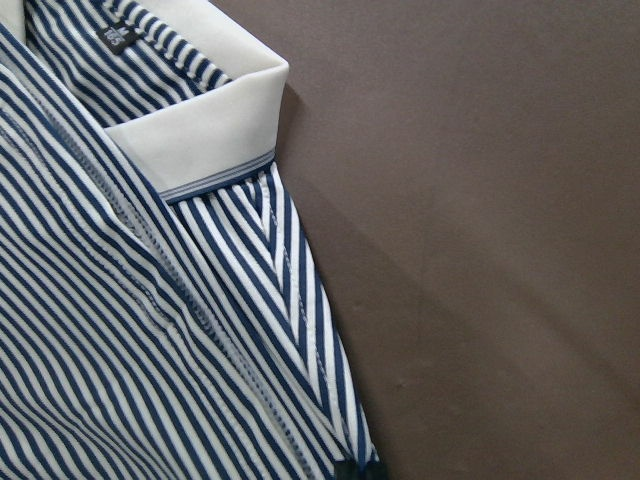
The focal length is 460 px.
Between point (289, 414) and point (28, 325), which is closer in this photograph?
point (289, 414)

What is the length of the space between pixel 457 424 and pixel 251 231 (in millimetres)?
114

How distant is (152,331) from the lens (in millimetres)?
191

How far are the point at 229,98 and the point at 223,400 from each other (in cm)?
12.2

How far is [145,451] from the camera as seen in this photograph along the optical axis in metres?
0.18

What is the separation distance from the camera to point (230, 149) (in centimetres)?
19.3

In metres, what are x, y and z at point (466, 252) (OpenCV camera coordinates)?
(0.058, 0.006, 0.186)

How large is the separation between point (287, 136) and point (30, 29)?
13.4 cm

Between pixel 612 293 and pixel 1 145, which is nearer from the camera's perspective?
pixel 612 293

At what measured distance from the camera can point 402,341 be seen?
0.19m

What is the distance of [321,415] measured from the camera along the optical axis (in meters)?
0.18

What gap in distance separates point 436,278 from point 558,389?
0.06 m

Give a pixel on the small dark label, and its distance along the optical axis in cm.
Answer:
(116, 39), 20.6 cm

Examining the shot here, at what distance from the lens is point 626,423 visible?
0.17 m

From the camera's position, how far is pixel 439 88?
0.19 m

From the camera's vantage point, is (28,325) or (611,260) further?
(28,325)

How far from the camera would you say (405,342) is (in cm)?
18.8

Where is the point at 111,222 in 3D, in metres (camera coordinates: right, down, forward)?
(-0.086, -0.007, 0.191)
